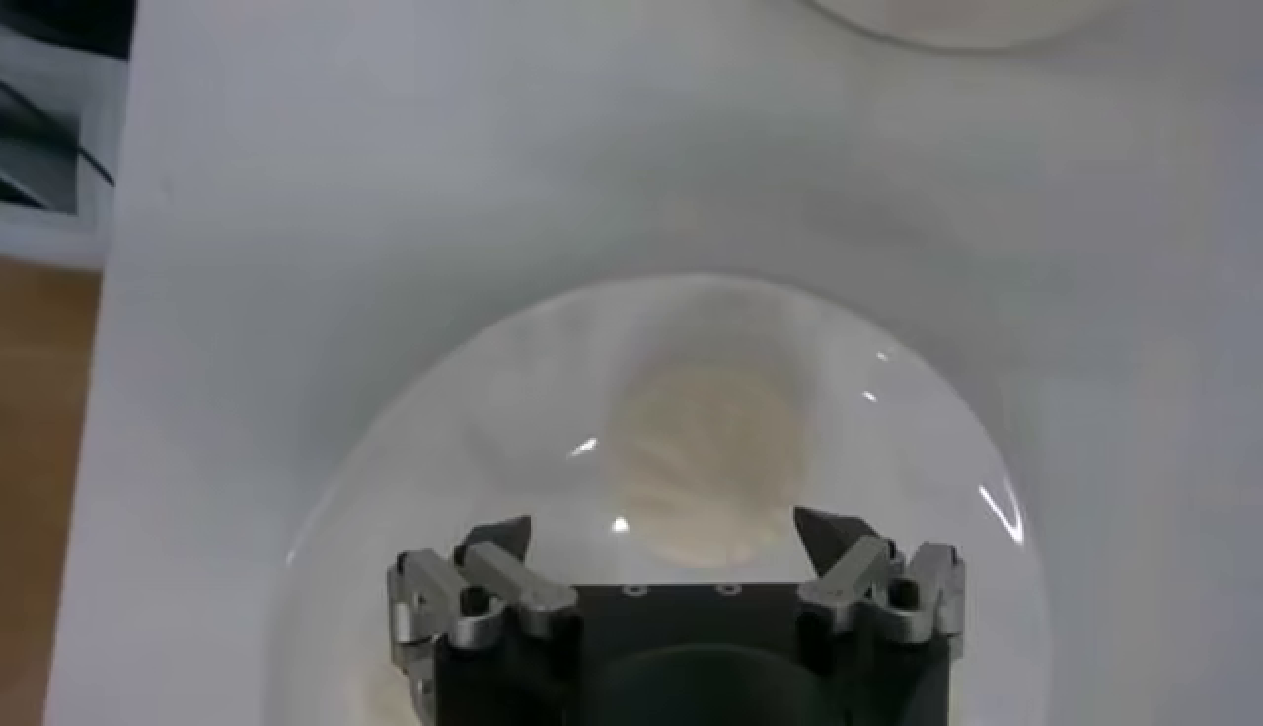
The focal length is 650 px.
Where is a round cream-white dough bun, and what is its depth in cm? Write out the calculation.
Position in the image: (711, 462)
Endpoints: (672, 367), (743, 561)
Span in pixels = sqrt((743 - 672)**2 + (561 - 367)**2) = 207 px
Actual span ~ 8.8 cm
Depth = focal length * actual span / span in pixels = 650 * 8.8 / 207 = 27.6 cm
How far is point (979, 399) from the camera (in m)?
0.298
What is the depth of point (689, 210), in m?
0.271
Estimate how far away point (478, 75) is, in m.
0.254
